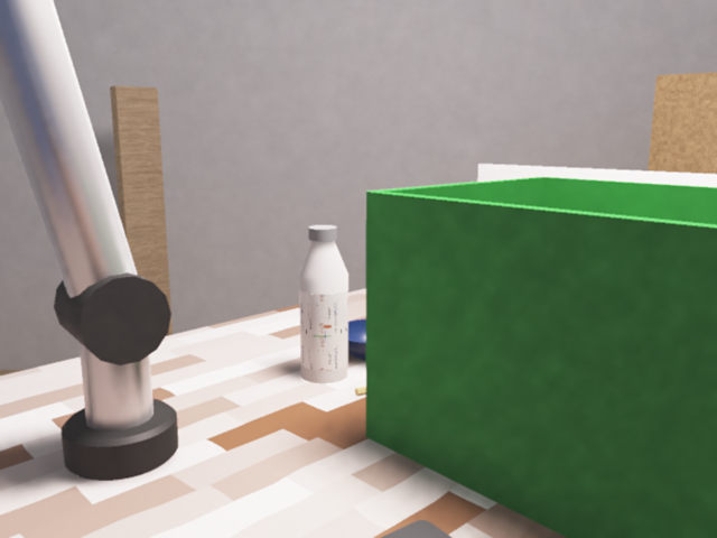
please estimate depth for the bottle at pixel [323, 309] 70.1 cm
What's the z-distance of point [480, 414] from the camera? 49.1 cm
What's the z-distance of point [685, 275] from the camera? 36.6 cm
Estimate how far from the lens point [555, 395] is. 44.0 cm
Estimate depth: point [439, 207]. 49.2 cm
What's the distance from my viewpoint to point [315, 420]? 62.8 cm
